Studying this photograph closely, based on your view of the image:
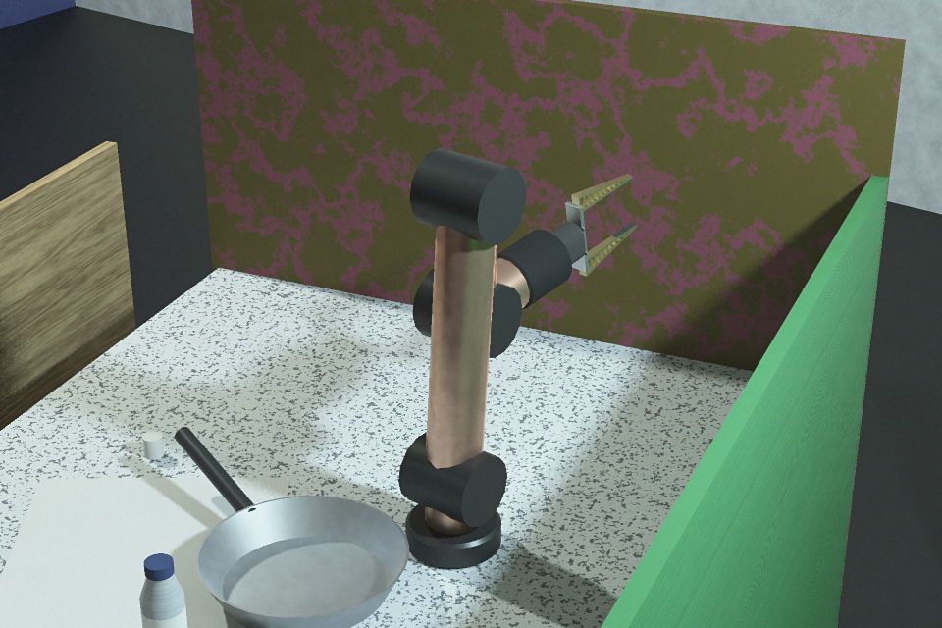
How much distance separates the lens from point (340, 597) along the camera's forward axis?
1.91m

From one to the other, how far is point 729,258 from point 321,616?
2.726ft

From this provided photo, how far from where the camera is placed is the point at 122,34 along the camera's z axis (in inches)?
235.52

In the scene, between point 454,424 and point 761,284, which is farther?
point 761,284

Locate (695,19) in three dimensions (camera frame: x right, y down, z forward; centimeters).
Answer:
(29.1, -38.3, 220.5)

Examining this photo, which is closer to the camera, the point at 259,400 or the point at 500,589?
the point at 500,589

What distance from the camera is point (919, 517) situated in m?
3.24

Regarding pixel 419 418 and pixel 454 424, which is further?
pixel 419 418

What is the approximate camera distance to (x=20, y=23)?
6111 mm

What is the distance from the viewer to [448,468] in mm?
1925

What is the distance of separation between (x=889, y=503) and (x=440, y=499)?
63.02 inches

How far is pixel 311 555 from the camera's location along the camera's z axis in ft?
6.49

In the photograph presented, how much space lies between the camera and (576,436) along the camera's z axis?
87.75 inches

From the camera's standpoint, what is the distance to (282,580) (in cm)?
193.6

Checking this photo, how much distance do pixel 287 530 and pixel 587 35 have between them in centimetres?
77.7

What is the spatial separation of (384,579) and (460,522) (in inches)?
4.27

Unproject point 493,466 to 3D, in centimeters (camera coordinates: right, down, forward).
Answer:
(2.5, 17.5, 194.1)

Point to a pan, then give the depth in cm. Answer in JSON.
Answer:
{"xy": [296, 555], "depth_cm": 197.9}
